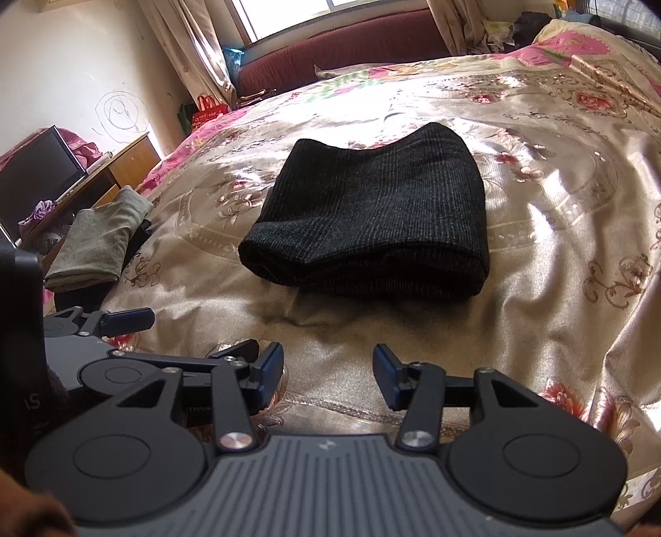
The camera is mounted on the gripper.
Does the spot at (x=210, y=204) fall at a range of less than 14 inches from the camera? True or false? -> false
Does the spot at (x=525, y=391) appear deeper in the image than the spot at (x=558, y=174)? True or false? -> false
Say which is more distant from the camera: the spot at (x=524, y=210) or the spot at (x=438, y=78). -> the spot at (x=438, y=78)
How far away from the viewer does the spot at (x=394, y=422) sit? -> 6.2 inches
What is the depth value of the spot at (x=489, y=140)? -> 14.2 inches
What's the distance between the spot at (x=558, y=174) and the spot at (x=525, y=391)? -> 12.5 inches
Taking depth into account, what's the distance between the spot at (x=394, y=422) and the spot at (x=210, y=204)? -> 16.9 inches
